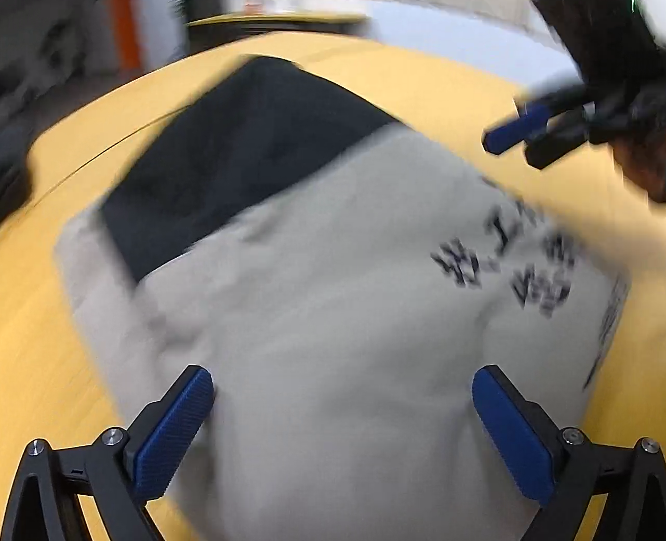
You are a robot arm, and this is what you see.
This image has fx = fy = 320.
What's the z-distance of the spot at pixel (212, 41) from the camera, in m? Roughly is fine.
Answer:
1.95 meters or so.
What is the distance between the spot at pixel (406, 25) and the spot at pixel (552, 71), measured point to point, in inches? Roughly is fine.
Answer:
Best guess: 32 inches.
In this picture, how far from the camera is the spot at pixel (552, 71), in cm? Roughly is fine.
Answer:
Approximately 101 centimeters.
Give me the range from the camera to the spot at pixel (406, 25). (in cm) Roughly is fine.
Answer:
It's about 133 centimeters away.
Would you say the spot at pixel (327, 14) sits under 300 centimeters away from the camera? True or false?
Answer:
true
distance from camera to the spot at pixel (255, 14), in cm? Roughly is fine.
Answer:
It's about 160 centimeters away.
